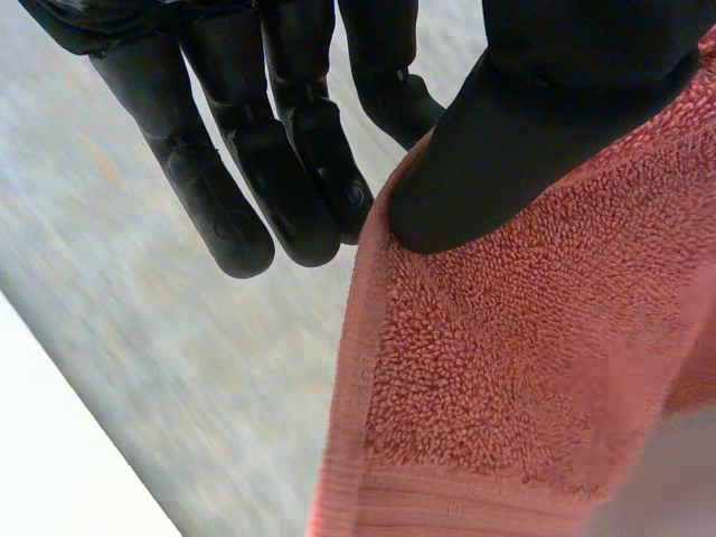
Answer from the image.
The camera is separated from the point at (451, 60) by 26.3 inches.
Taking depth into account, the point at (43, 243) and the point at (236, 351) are 12.8 inches apart.
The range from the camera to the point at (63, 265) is 24.9 inches.
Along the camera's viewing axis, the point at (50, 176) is 25.2 inches out.
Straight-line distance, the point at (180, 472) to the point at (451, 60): 28.5 inches.
